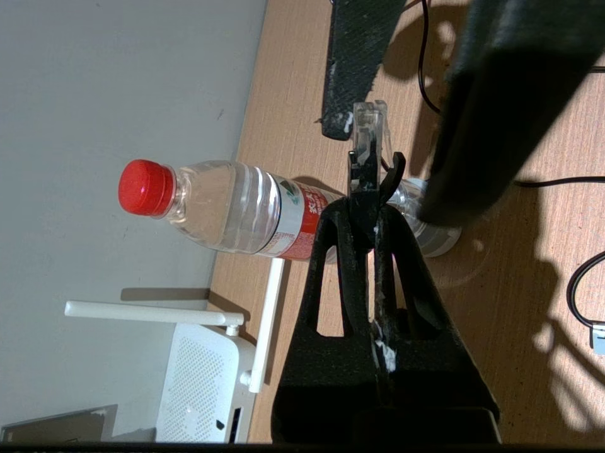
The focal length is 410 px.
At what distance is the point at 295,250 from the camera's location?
32.1 cm

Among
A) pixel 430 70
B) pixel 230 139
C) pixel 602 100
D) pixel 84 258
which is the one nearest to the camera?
pixel 602 100

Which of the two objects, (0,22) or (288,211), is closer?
(288,211)

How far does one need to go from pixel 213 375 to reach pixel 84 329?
143 mm

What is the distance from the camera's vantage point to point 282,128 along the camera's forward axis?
506 millimetres

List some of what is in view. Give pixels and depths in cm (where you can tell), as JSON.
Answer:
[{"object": "thin black USB-tipped cable", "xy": [601, 336]}, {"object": "white router", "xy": [205, 383], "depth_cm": 45.1}]

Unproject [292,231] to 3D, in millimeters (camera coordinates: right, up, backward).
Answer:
(-7, -4, -307)

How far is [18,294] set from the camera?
0.398 metres

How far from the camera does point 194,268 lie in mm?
525

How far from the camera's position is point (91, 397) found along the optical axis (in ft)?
1.474

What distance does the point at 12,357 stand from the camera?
39.8 centimetres

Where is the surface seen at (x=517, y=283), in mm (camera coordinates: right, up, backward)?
(155, -41, -286)

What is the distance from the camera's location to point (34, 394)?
16.28 inches

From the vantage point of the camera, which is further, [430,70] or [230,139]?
[230,139]

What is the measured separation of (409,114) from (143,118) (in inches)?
11.49

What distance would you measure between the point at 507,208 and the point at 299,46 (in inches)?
13.11

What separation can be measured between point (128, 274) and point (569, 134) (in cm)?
44.2

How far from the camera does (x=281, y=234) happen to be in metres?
0.303
